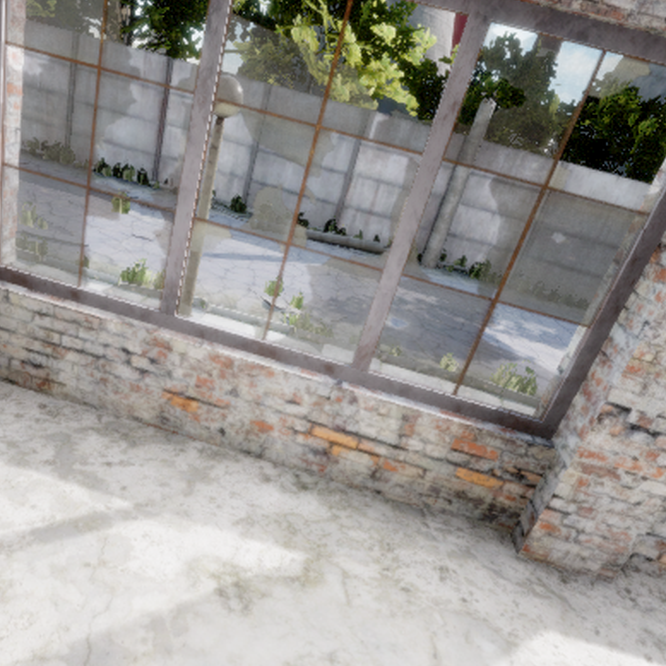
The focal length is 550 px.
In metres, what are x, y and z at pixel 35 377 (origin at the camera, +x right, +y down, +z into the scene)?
(-2.08, 0.31, 3.59)

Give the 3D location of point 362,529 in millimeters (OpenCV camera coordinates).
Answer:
(163, 1221, 3365)

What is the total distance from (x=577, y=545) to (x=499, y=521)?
0.47 meters

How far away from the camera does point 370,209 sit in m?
17.6

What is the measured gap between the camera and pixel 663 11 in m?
2.74

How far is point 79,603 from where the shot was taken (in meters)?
2.31

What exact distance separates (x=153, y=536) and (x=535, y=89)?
2129 centimetres

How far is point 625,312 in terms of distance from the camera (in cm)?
330

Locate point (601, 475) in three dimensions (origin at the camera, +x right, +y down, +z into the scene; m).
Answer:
(1.54, 0.84, 3.37)

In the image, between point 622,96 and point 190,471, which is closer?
point 190,471

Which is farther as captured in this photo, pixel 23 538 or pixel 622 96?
pixel 622 96

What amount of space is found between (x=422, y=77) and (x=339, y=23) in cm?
359

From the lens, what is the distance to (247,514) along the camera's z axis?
10.4ft

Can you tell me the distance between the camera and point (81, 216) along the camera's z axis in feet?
39.5

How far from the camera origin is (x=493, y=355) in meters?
11.1

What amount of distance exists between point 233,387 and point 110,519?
111 centimetres

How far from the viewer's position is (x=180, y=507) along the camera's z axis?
305cm

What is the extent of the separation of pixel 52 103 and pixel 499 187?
14.1 meters

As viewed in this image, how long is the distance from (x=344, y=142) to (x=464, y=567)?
50.4ft

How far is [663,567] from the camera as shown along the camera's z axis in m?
3.81

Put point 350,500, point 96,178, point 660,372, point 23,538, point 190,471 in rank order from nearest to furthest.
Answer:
point 23,538 → point 660,372 → point 190,471 → point 350,500 → point 96,178

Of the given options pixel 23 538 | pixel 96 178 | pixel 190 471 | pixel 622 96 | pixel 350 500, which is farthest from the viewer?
pixel 622 96

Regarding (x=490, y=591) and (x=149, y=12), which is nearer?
(x=490, y=591)
